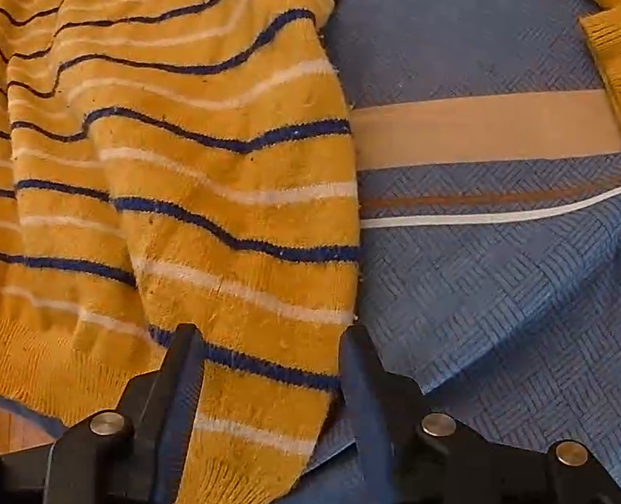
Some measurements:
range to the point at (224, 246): 16 centimeters
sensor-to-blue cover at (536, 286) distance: 12 centimeters
